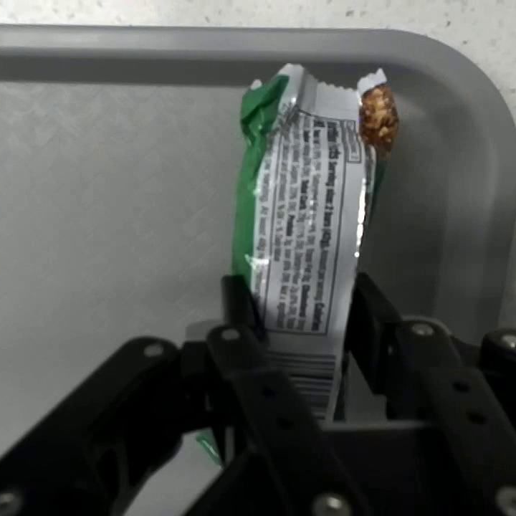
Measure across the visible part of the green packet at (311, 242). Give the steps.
True size: about 3.7 cm
Opposite edges: (233, 237), (360, 246)
Size in pixels = sqrt((360 - 233)^2 + (246 - 237)^2) = 127 px
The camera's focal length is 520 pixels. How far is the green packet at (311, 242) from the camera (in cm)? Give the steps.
Depth = focal length * true size / size in pixels = 520 * 3.7 / 127 = 15.1 cm
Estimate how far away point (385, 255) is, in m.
0.224
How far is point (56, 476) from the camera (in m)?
0.084
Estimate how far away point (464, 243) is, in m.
0.211
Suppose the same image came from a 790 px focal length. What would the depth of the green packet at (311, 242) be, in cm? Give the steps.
Depth = focal length * true size / size in pixels = 790 * 3.7 / 127 = 23.0 cm
